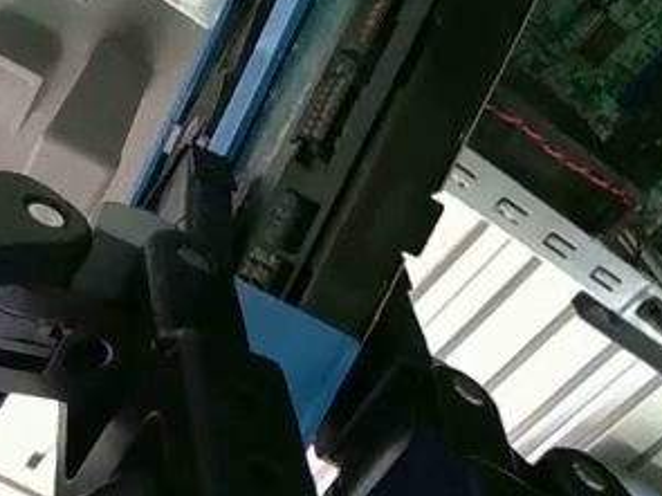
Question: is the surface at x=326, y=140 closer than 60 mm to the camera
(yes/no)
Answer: No.

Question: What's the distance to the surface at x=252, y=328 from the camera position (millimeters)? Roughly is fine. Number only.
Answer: 124

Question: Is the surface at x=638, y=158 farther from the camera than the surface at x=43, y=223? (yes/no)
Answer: Yes.

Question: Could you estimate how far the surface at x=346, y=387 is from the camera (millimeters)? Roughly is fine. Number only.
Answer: 137

